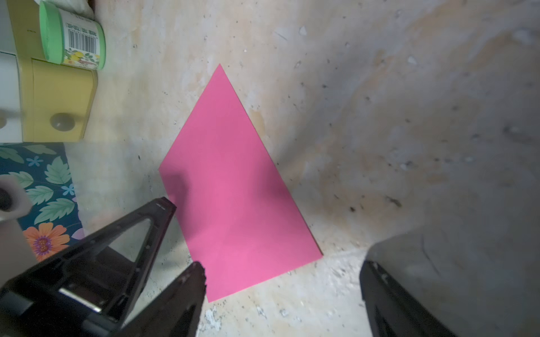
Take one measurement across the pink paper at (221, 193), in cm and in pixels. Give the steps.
True span ~ 14.4 cm
Opposite edges: (185, 124), (266, 279)
Span in pixels = sqrt((266 - 185)**2 + (279 - 124)**2) = 175 px
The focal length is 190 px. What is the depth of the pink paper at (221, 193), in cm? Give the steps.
Distance from the camera = focal length * true span / span in pixels = 190 * 14.4 / 175 = 15.6 cm
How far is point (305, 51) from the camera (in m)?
0.10
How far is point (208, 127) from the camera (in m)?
0.16
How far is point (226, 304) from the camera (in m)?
0.17
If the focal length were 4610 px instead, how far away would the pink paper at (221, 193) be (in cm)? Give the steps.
Distance from the camera = focal length * true span / span in pixels = 4610 * 14.4 / 175 = 379.3 cm
